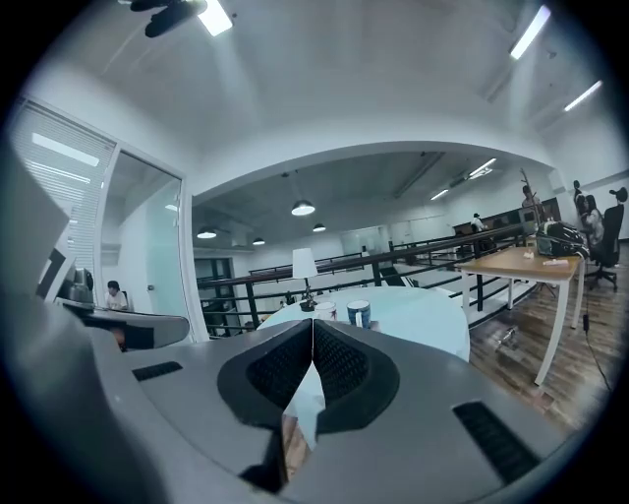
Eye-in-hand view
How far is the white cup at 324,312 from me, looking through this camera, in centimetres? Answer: Approximately 47.7 centimetres.
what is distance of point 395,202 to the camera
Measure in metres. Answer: Approximately 5.179 metres.
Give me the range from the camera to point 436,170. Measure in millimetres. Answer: Approximately 3824 millimetres.
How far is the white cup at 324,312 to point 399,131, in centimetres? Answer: Approximately 195.4 centimetres.
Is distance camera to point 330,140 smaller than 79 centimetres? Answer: No.
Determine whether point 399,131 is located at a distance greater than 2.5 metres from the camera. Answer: No.
